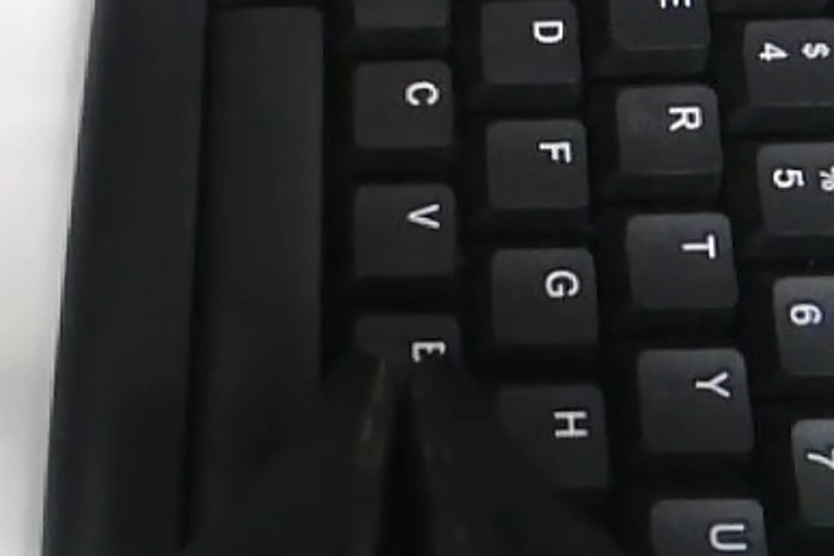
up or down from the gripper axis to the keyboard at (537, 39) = up
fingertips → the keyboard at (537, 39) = 6.9 centimetres
